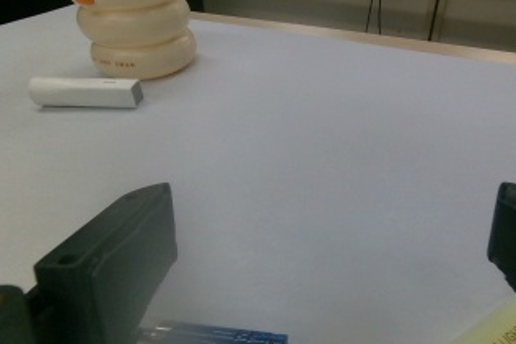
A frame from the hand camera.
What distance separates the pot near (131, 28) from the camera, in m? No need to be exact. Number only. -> 0.31
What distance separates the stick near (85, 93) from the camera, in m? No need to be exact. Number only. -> 0.29
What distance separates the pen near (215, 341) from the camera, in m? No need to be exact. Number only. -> 0.14
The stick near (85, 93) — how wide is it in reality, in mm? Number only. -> 23
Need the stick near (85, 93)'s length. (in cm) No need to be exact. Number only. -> 9
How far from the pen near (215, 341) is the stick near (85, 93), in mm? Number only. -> 249
